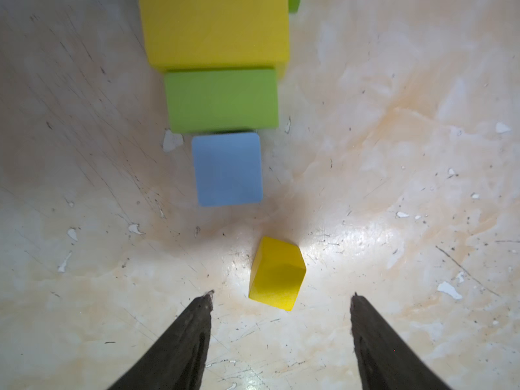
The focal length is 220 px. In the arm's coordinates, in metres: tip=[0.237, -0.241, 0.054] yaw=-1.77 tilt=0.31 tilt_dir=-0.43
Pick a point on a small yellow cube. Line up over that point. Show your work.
Small yellow cube: pixel (277, 273)
Spot straight below the gripper: (273, 283)
Offset right in the picture ~ 0.002 m
Offset up in the picture ~ 0.005 m
Picture right, in the arm's axes = (cos(yaw), sin(yaw)) = (cos(-1.77), sin(-1.77)) = (-0.198, -0.980)
Picture up, in the arm's axes = (-sin(yaw), cos(yaw)) = (0.980, -0.198)
Move = offset right * picture right + offset up * picture up = 0.002 * (-0.198, -0.980) + 0.005 * (0.980, -0.198) = (0.005, -0.003) m
Goal = tip + move = (0.237, -0.241) + (0.005, -0.003) = (0.242, -0.244) m
Distance to move = sqrt(0.005**2 + (-0.003)**2) = 0.006 m
Lined up to begin with (within 0.02 m)? 0.006 < 0.02, so yes
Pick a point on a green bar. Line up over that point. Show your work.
Green bar: pixel (222, 101)
Spot straight below the gripper: (273, 283)
Offset right in the picture ~ -0.023 m
Offset up in the picture ~ 0.085 m
Picture right, in the arm's axes = (cos(yaw), sin(yaw)) = (cos(-1.77), sin(-1.77)) = (-0.198, -0.980)
Picture up, in the arm's axes = (-sin(yaw), cos(yaw)) = (0.980, -0.198)
Move = offset right * picture right + offset up * picture up = -0.023 * (-0.198, -0.980) + 0.085 * (0.980, -0.198) = (0.088, 0.006) m
Goal = tip + move = (0.237, -0.241) + (0.088, 0.006) = (0.325, -0.235) m
Distance to move = sqrt(0.088**2 + 0.006**2) = 0.088 m
Lined up to begin with (within 0.02 m)? 0.088 >= 0.02, so no
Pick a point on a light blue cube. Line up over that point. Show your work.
Light blue cube: pixel (228, 169)
Spot straight below the gripper: (273, 283)
Offset right in the picture ~ -0.020 m
Offset up in the picture ~ 0.056 m
Picture right, in the arm's axes = (cos(yaw), sin(yaw)) = (cos(-1.77), sin(-1.77)) = (-0.198, -0.980)
Picture up, in the arm's axes = (-sin(yaw), cos(yaw)) = (0.980, -0.198)
Move = offset right * picture right + offset up * picture up = -0.020 * (-0.198, -0.980) + 0.056 * (0.980, -0.198) = (0.059, 0.009) m
Goal = tip + move = (0.237, -0.241) + (0.059, 0.009) = (0.296, -0.232) m
Distance to move = sqrt(0.059**2 + 0.009**2) = 0.060 m
Lined up to begin with (within 0.02 m)? 0.060 >= 0.02, so no
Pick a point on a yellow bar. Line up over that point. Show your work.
Yellow bar: pixel (214, 31)
Spot straight below the gripper: (273, 283)
Offset right in the picture ~ -0.024 m
Offset up in the picture ~ 0.109 m
Picture right, in the arm's axes = (cos(yaw), sin(yaw)) = (cos(-1.77), sin(-1.77)) = (-0.198, -0.980)
Picture up, in the arm's axes = (-sin(yaw), cos(yaw)) = (0.980, -0.198)
Move = offset right * picture right + offset up * picture up = -0.024 * (-0.198, -0.980) + 0.109 * (0.980, -0.198) = (0.112, 0.002) m
Goal = tip + move = (0.237, -0.241) + (0.112, 0.002) = (0.349, -0.239) m
Distance to move = sqrt(0.112**2 + 0.002**2) = 0.112 m
Lined up to begin with (within 0.02 m)? 0.112 >= 0.02, so no
